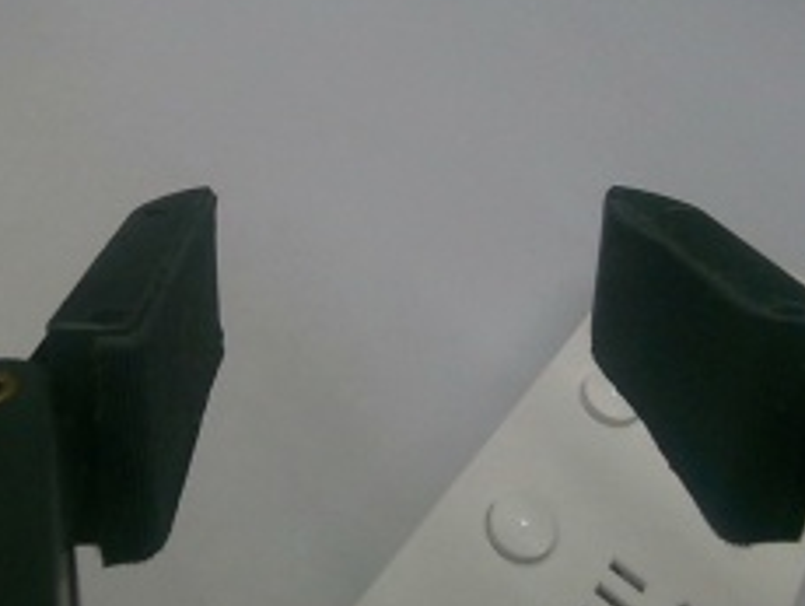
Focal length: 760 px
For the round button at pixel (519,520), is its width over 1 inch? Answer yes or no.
no
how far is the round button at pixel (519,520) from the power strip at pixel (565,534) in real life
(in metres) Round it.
It comes to 0.01 metres.
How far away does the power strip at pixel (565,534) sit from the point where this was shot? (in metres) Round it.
About 0.16 metres.
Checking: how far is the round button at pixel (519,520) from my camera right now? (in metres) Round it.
Its depth is about 0.16 metres.
